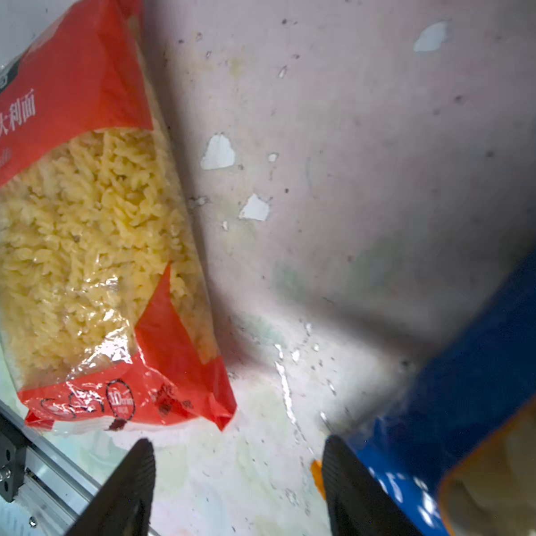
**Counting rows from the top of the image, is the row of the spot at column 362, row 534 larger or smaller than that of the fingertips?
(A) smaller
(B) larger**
(B) larger

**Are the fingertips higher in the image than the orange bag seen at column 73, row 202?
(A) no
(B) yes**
(A) no

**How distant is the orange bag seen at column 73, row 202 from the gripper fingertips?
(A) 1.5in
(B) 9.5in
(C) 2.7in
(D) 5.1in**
(D) 5.1in

